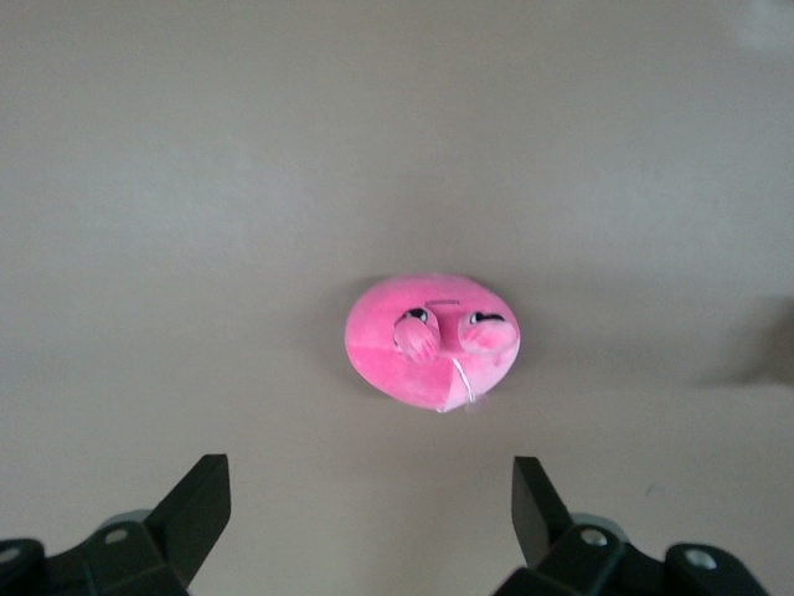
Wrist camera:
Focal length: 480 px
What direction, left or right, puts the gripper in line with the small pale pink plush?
From what I can see, right.
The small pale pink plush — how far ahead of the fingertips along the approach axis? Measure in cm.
Around 25.7 cm forward.
